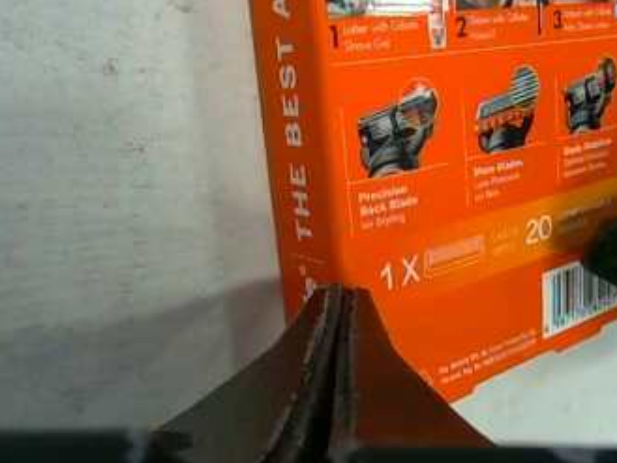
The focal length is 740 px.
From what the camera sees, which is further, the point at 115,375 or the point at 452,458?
the point at 115,375

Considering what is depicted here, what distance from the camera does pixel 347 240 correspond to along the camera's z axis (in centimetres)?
14.9

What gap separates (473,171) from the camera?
16.4cm

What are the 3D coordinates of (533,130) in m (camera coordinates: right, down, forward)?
(0.054, -0.024, 0.172)

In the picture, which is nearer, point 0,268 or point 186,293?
point 0,268

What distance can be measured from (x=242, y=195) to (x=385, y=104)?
3.7 cm

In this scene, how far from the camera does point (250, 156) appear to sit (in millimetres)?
162

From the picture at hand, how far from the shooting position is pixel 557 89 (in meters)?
0.175

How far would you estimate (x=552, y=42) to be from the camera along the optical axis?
0.172 m

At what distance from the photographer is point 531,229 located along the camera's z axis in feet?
0.580

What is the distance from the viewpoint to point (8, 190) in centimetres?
13.4

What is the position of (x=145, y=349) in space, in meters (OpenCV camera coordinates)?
(-0.033, 0.024, 0.154)

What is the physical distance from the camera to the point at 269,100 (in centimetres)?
15.6

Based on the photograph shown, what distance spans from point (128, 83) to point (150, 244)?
3.2 centimetres

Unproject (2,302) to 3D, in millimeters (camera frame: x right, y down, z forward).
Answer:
(-54, 13, 136)

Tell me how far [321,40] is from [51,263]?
0.065 meters

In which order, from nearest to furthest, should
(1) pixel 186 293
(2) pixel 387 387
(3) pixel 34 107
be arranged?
(2) pixel 387 387 → (3) pixel 34 107 → (1) pixel 186 293

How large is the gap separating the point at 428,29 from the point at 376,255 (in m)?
0.048

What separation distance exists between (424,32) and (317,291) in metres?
0.058

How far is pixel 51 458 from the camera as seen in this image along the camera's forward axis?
34mm

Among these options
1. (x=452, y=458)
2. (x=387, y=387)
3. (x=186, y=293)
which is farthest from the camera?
(x=186, y=293)
